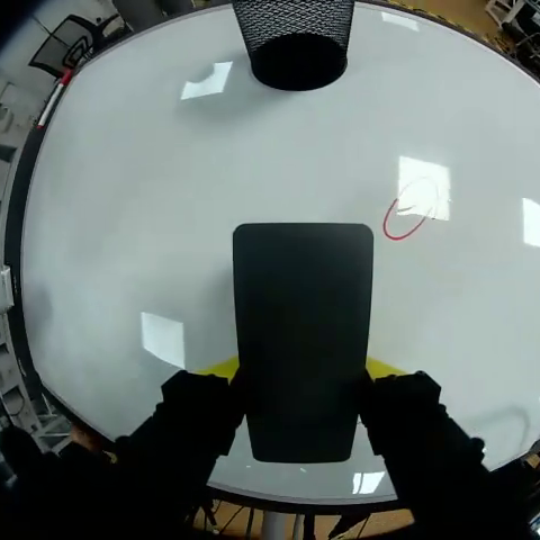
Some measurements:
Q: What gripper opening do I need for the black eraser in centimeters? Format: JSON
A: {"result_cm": 4.9}
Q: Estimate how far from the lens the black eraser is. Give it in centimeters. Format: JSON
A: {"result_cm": 8.4}
